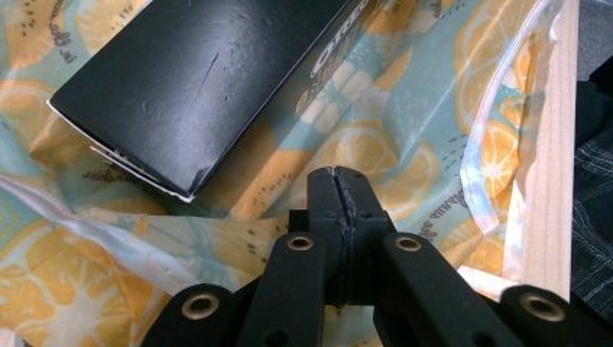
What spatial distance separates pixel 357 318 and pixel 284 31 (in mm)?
88

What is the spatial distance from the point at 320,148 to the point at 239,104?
42mm

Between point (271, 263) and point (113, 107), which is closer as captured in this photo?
point (271, 263)

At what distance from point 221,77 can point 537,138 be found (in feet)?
0.499

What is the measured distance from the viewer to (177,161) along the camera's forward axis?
0.084 m

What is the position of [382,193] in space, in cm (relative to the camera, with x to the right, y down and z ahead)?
(2.4, 0.6, 10.0)

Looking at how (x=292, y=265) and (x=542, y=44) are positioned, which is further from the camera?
(x=542, y=44)

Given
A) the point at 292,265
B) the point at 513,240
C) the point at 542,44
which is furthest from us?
the point at 542,44

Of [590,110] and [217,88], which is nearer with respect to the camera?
[217,88]

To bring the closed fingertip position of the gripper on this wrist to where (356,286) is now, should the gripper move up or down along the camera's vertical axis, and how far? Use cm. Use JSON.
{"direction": "down", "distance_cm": 2.1}

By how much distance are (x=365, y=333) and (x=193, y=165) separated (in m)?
0.064

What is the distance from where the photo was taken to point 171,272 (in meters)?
0.082

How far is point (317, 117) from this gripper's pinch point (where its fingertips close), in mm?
45

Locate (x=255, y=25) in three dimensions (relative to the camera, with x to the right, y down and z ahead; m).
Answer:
(-0.016, -0.047, 0.098)

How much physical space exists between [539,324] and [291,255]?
0.045 meters

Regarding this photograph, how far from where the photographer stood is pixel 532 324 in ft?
0.169

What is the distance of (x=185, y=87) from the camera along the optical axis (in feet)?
0.295

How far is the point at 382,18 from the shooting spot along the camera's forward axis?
163 mm

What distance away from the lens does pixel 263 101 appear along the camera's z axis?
3.63 inches

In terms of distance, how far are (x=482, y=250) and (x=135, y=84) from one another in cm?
14.5

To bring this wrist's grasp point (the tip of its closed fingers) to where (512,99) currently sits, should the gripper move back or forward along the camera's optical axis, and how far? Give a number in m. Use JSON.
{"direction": "forward", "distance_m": 0.045}

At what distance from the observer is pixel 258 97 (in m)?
0.092

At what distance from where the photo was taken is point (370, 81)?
0.496 ft

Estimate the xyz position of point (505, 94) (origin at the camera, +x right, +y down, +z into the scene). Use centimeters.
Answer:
(10.1, -4.0, 15.8)

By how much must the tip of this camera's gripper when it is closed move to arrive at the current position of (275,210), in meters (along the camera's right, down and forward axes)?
(-0.021, 0.006, 0.001)

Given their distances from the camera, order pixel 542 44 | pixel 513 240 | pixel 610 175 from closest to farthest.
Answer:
1. pixel 513 240
2. pixel 542 44
3. pixel 610 175

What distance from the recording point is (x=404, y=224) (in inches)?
3.84
